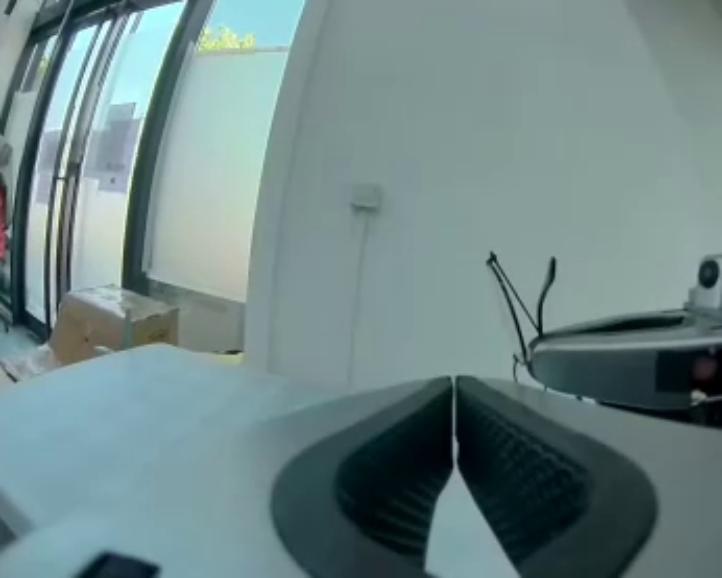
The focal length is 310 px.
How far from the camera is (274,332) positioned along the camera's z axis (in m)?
1.128

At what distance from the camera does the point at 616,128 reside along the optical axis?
2.352ft

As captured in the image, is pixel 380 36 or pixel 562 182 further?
pixel 380 36

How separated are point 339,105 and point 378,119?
6.07 inches

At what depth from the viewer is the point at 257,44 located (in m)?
1.390

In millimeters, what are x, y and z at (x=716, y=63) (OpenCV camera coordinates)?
(1363, -860, 514)

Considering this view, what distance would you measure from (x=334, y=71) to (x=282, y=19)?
0.816 metres

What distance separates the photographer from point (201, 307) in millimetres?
1834

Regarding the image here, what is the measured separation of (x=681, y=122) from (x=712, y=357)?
1.253m

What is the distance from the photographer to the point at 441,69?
2.816 feet

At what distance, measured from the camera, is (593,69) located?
0.703 m

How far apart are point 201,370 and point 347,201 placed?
0.632 metres

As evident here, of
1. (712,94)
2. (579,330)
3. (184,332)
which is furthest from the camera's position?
(184,332)

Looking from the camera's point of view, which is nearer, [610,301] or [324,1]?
[610,301]

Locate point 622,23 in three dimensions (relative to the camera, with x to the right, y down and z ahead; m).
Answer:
(0.913, -0.970, 0.627)

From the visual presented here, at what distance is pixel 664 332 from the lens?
0.357 ft

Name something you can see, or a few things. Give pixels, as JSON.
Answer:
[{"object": "glasses", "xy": [518, 297]}]

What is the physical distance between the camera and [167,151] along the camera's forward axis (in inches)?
62.62
